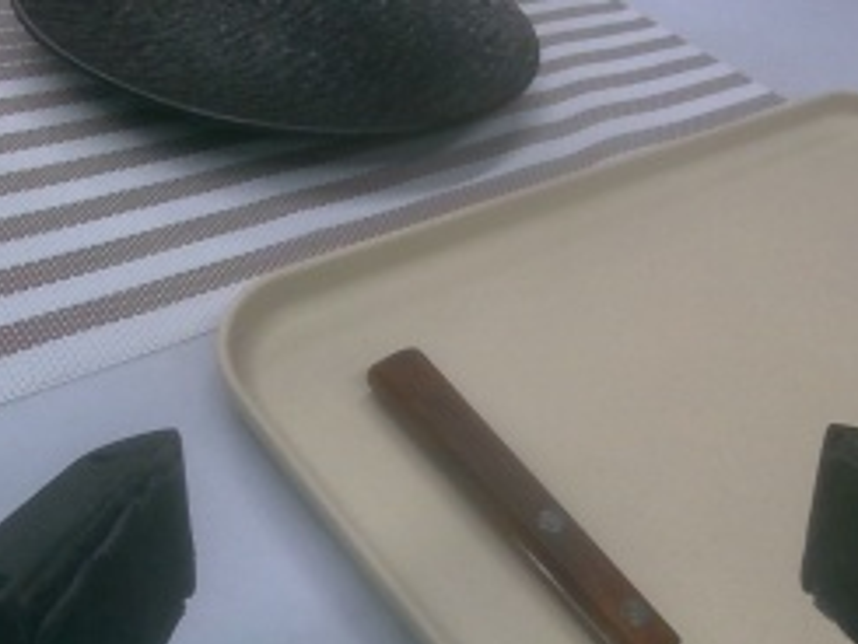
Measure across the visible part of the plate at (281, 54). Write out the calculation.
True span ≈ 17.4 cm
Edge pixels: (78, 68), (537, 68)
Span in pixels = 537 − 78 = 459 px
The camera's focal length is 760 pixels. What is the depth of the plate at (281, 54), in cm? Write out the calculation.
Distance from the camera = focal length × true span / span in pixels = 760 × 17.4 / 459 = 28.8 cm
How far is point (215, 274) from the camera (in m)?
0.229
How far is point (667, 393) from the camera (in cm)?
22.8
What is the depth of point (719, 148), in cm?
32.8
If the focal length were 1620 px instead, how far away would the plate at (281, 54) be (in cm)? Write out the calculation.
Distance from the camera = focal length × true span / span in pixels = 1620 × 17.4 / 459 = 61.4 cm
